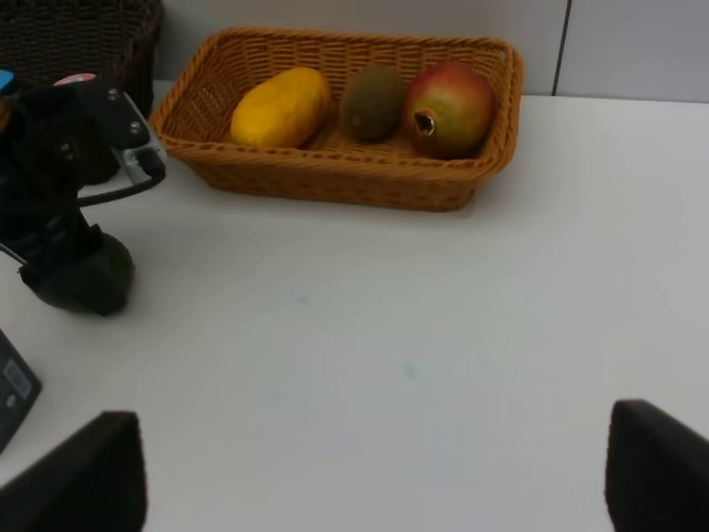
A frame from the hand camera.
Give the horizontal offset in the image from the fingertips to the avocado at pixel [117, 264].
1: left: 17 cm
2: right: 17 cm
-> 1
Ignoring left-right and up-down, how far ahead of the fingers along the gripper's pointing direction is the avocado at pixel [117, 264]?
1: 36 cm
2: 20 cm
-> 1
